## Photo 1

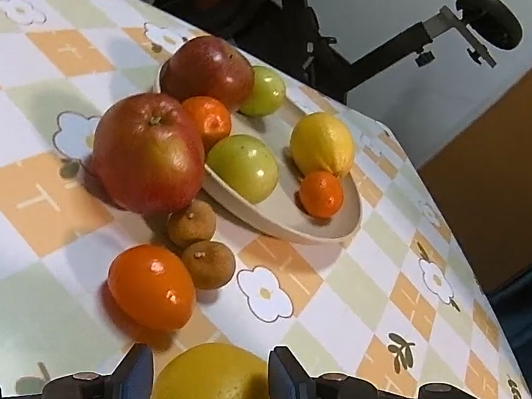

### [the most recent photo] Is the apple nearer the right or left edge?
Left

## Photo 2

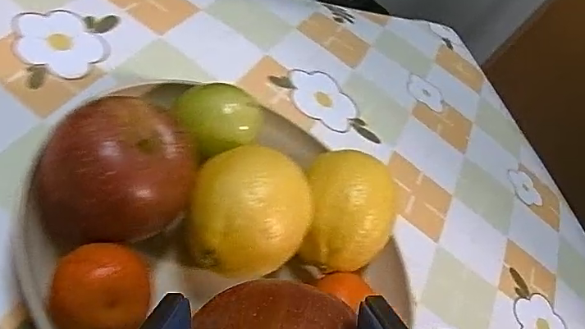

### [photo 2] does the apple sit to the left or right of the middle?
Left

